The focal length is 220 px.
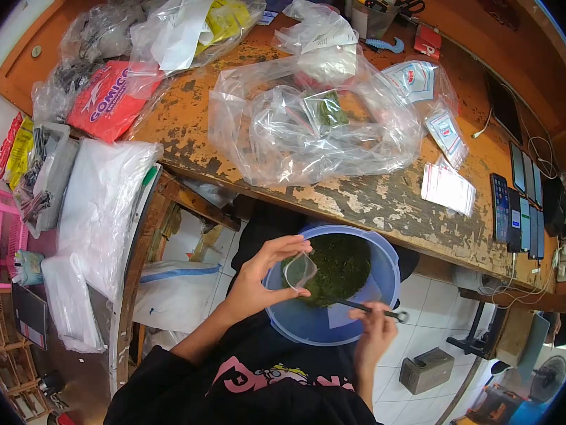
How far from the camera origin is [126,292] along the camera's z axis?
1.085 ft

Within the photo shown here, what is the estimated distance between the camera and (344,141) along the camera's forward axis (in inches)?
14.40

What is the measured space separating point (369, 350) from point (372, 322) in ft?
0.16

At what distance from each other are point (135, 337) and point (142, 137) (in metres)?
1.16

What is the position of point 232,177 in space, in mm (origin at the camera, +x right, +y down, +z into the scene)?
(-85, -60, 360)

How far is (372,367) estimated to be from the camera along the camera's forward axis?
266 millimetres

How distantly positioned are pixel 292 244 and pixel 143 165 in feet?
0.99

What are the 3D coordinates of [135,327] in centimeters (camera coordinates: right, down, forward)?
(-82.9, 65.4, 88.9)

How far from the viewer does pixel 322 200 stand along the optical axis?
0.35m

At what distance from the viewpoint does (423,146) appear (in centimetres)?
35.9

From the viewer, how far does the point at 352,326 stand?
1.403 feet

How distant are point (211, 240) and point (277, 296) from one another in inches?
34.83

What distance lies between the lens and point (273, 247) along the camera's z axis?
0.848ft

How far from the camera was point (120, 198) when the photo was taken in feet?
1.00

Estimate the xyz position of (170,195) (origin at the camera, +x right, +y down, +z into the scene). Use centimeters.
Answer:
(-23.8, -3.6, 41.7)

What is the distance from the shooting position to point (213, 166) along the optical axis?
0.36 meters

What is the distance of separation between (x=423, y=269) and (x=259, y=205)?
107.7cm

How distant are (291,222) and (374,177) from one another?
0.27 meters
